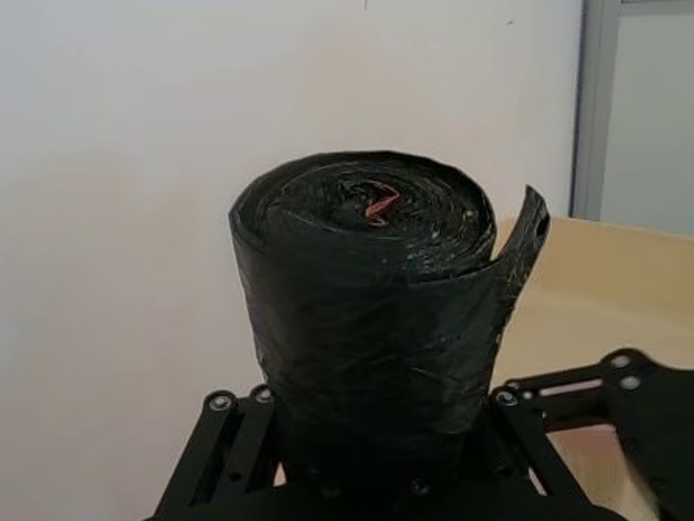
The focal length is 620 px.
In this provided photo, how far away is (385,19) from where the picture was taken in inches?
13.94

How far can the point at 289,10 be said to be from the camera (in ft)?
0.930

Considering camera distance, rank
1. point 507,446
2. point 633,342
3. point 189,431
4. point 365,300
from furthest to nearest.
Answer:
point 633,342 → point 189,431 → point 507,446 → point 365,300

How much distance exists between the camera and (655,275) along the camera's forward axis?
493 millimetres

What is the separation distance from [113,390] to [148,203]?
7.5 cm

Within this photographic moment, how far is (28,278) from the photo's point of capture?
200 mm

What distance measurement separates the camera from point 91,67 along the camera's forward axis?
20.6 centimetres

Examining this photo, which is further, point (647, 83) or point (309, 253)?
point (647, 83)

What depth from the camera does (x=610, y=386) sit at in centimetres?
21.2

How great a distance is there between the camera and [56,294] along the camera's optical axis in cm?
21.0

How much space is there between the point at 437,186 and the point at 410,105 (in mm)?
289

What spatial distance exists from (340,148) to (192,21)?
0.399 feet

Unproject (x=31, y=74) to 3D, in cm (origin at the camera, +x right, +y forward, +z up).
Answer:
(-9.7, 19.0, 5.7)

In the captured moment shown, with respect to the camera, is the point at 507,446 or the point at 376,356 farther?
the point at 507,446

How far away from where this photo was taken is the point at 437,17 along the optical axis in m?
0.407

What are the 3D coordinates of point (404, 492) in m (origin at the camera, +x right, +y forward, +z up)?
(0.011, 0.116, -0.044)

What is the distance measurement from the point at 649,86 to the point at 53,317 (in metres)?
0.719

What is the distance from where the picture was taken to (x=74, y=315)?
217 mm

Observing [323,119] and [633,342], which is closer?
[323,119]

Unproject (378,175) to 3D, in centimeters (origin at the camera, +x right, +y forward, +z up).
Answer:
(0.6, 12.7, 1.7)

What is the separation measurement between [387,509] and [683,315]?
46.1 centimetres

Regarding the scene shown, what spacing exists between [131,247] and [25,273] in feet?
0.140

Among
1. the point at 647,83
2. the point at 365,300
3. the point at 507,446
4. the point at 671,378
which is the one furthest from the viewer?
the point at 647,83
